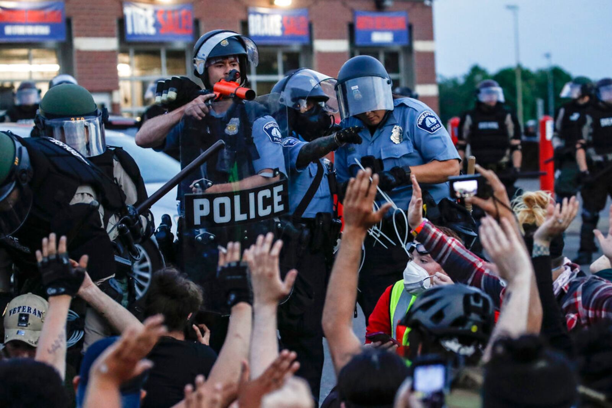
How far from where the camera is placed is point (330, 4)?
23328 millimetres

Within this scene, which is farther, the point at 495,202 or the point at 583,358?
the point at 495,202

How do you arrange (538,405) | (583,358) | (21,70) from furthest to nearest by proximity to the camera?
(21,70), (583,358), (538,405)

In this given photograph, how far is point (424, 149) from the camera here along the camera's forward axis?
15.5 ft

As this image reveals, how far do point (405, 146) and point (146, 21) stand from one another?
1714cm

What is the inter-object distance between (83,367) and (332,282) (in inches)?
33.7

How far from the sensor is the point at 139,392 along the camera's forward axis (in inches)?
104

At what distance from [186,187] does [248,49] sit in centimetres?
88

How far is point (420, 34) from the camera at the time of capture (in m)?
24.7

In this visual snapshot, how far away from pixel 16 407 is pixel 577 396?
1.41 metres

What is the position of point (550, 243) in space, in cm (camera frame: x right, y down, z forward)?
(100, 16, 367)

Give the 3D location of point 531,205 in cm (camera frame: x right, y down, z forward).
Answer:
(110, 1, 436)

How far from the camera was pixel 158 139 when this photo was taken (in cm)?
451

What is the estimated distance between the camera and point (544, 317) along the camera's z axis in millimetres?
2854

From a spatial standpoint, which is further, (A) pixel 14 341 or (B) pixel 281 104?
(B) pixel 281 104

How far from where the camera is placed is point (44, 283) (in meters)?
3.08

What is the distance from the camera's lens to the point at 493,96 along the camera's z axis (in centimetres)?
1134

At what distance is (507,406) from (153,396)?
1652 mm

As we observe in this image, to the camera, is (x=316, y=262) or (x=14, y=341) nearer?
(x=14, y=341)

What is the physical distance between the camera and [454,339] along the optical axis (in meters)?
2.60

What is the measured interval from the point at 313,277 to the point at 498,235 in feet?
6.82

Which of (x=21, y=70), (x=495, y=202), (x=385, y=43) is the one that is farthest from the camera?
(x=385, y=43)

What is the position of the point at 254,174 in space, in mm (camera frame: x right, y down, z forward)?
(-248, -143, 4293)
